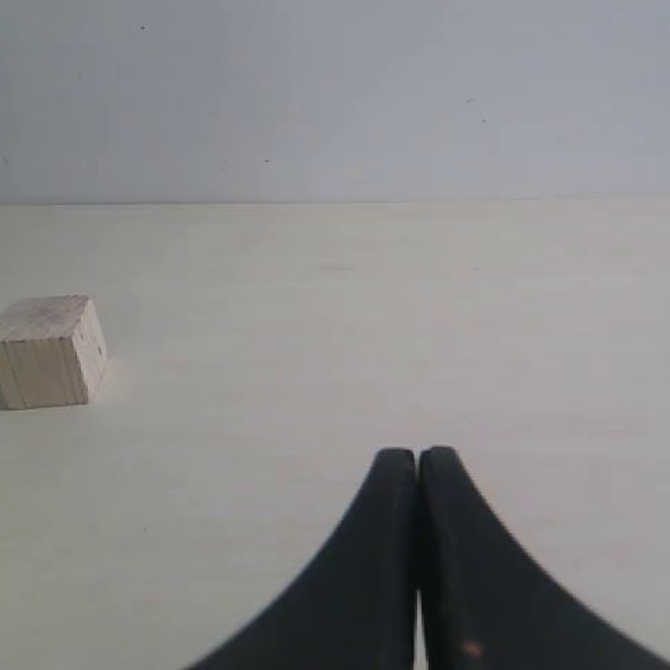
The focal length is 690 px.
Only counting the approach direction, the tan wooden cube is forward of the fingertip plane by 27 cm.
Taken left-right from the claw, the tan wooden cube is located 21 cm left.
